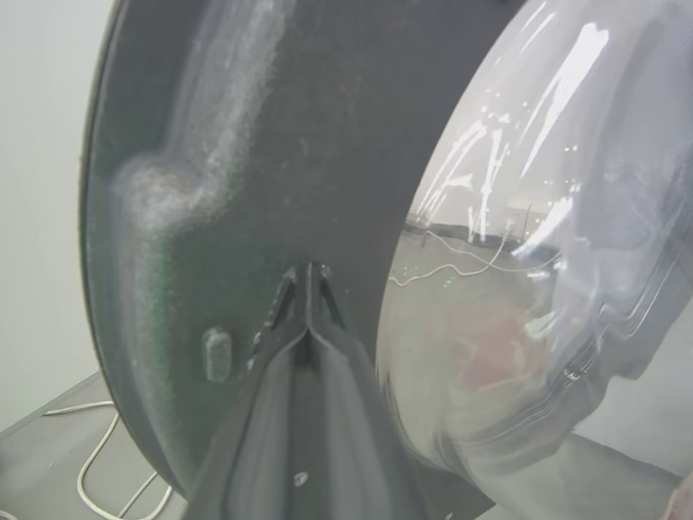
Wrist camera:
The point at (50, 433) is at a depth of 26.1 inches.
The distance between the lens and the point at (101, 477) is 23.2 inches.
In camera coordinates, the point at (61, 470) has a depth of 23.4 inches.
The estimated depth of the point at (141, 477) from the camera is 23.4 inches.
Of the point at (80, 404) and the point at (115, 465), the more distant from the viewpoint is the point at (80, 404).
Between the point at (61, 470) and the point at (101, 477), the distance is 3.2 inches.
The photo places the point at (116, 465) at a depth of 24.1 inches.
